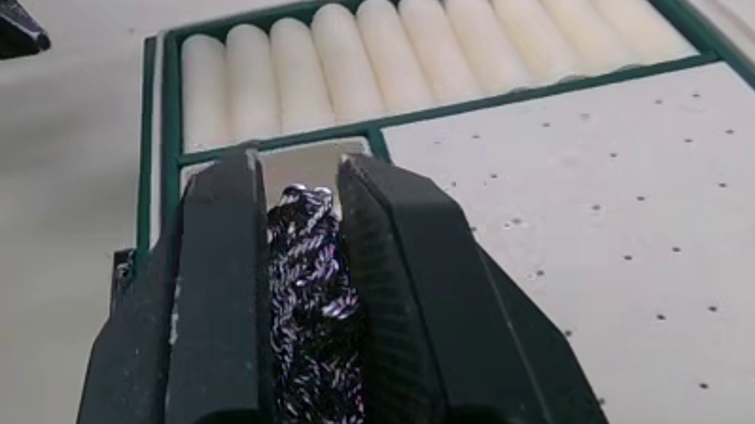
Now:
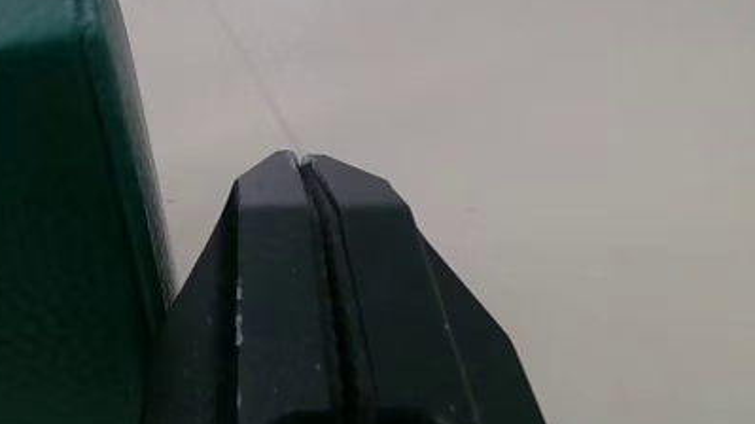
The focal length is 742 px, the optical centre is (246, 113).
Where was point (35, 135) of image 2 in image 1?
moved
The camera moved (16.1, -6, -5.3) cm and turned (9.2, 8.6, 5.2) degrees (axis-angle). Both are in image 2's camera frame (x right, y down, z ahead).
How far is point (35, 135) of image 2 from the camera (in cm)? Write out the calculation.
In image 1: it moved, so can't triangulate
Depth by eye ≈ 6.6 cm
